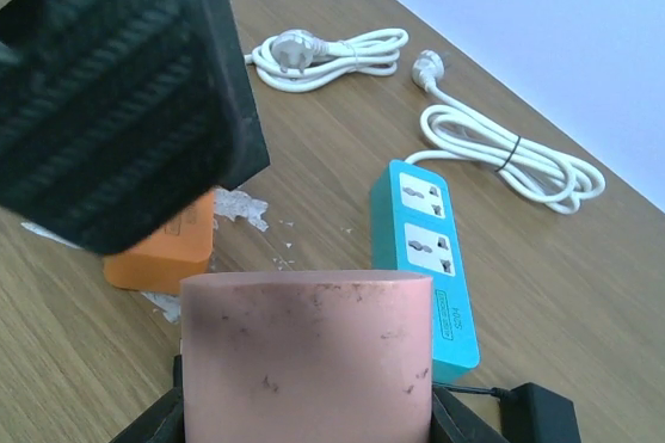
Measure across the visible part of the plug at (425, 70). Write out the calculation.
Real size ≈ 3.6 cm
Edge pixels: (414, 82), (440, 56)
Size in the image = √((440 − 414)² + (82 − 56)²) = 37 px
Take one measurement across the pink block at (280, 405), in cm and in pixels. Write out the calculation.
Real size ≈ 4.1 cm
Edge pixels: (185, 405), (431, 405)
Size in the image = 431 − 185 = 246 px
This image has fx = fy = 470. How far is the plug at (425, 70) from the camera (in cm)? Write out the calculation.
Depth = focal length × real size / size in the image = 470 × 3.6 / 37 = 45.7 cm
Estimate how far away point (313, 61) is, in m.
0.412
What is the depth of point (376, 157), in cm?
38.8
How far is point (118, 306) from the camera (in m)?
0.230
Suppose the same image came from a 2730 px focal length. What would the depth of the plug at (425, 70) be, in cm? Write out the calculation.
Depth = focal length × real size / size in the image = 2730 × 3.6 / 37 = 265.6 cm
